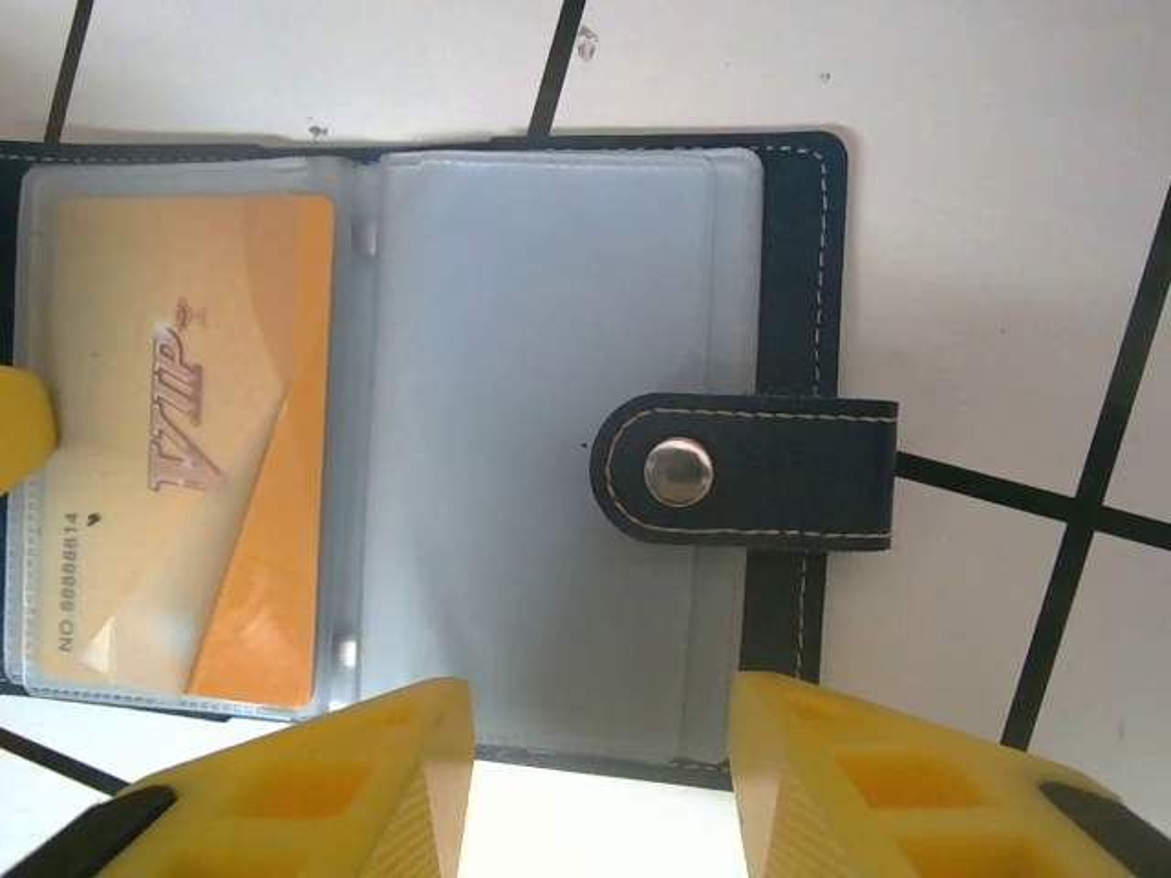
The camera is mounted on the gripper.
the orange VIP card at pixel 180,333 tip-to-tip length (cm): 9
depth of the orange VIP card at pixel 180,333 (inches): 5
